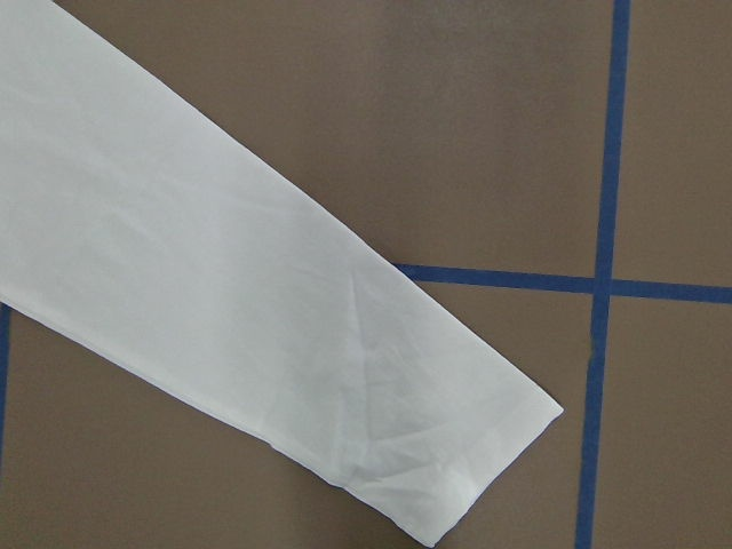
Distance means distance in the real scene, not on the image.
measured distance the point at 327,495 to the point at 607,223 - 253 mm
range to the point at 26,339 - 373 mm
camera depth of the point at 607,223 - 327 mm
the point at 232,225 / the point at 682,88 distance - 295 mm
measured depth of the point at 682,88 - 321 mm
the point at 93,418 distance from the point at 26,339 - 74 mm
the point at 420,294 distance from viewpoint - 339 mm
